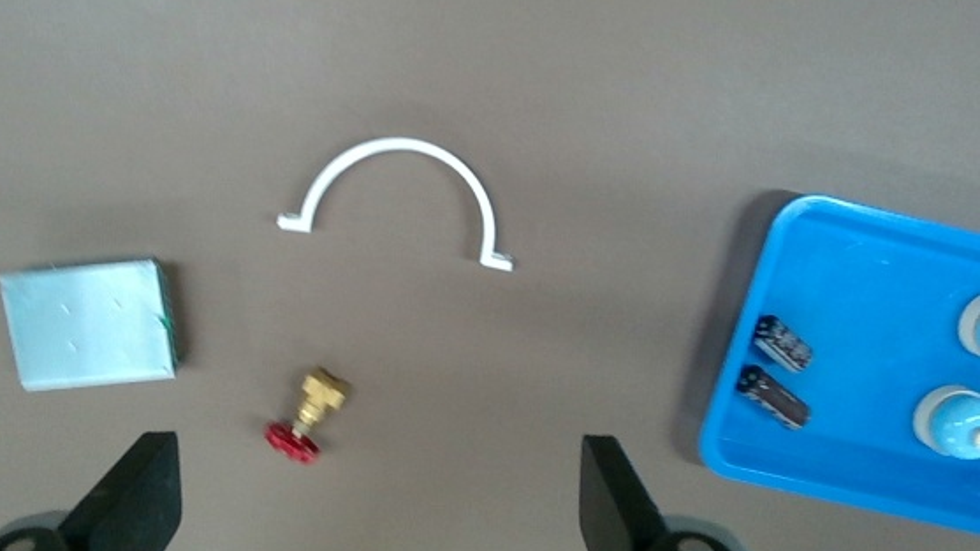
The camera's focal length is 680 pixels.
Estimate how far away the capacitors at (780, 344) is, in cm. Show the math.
Actual size: about 5.4 cm
Edges: (757, 323), (804, 366)
Size in pixels = sqrt((804 - 757)^2 + (366 - 323)^2) = 64 px
Depth = focal length * actual size / size in pixels = 680 * 5.4 / 64 = 57.4 cm
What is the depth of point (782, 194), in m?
0.595
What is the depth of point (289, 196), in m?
0.585
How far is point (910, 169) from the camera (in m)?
0.594
